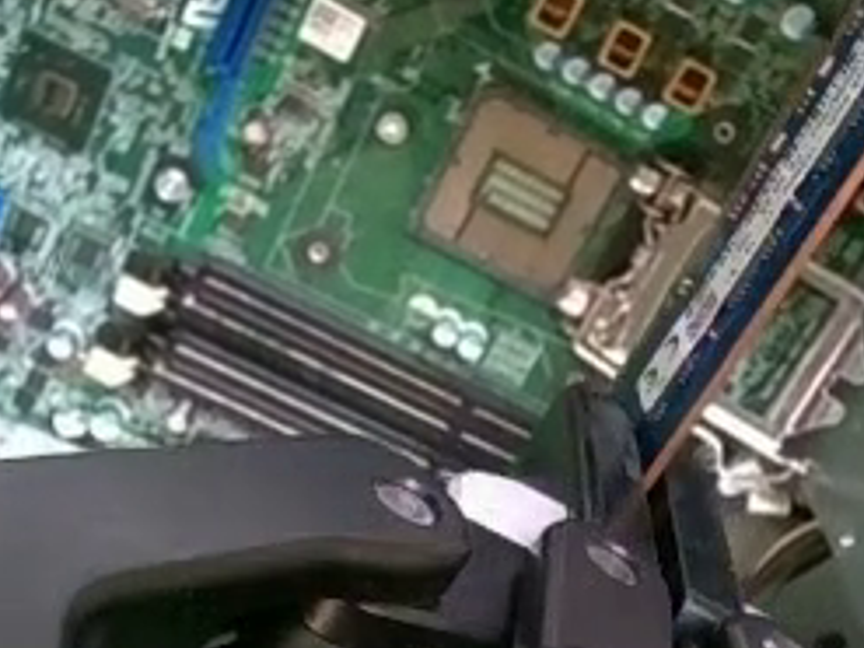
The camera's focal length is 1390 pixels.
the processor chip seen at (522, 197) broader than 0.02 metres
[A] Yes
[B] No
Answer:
A
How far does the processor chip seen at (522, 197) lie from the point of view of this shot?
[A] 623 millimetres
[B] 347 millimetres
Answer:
B
